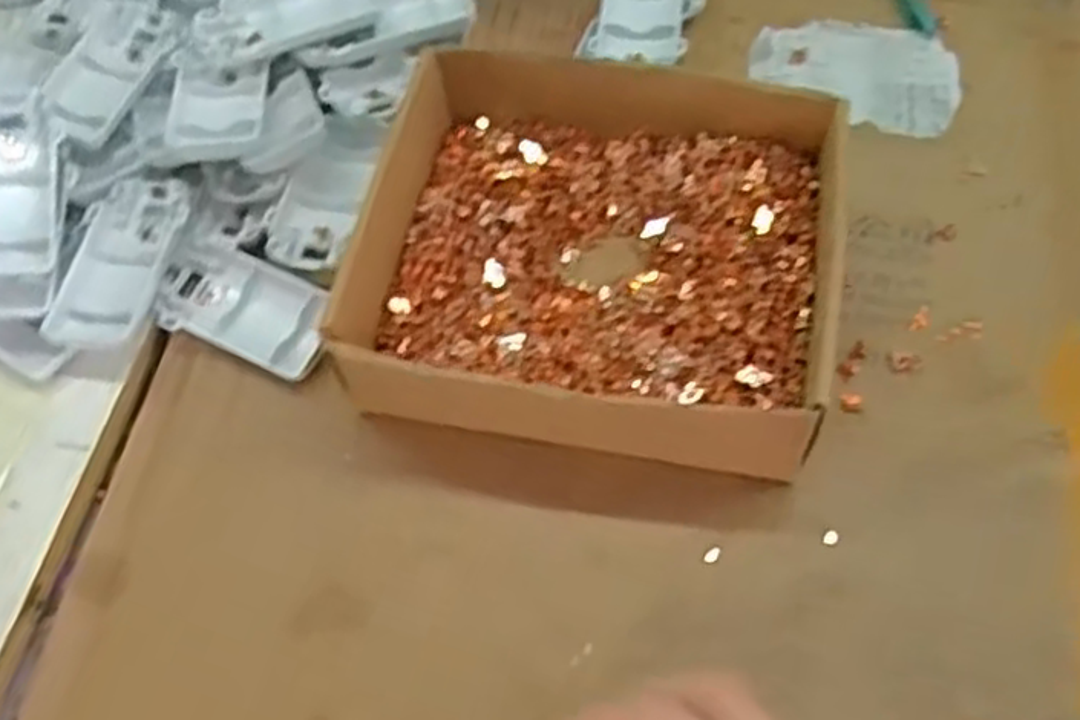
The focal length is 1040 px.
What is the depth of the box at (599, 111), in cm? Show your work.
Edge pixels: (361, 210), (843, 290)
True size ≈ 23.3 cm
Size in pixels = sqrt((843 - 361)^2 + (290 - 210)^2) = 489 px
Depth = focal length * true size / size in pixels = 1040 * 23.3 / 489 = 49.6 cm
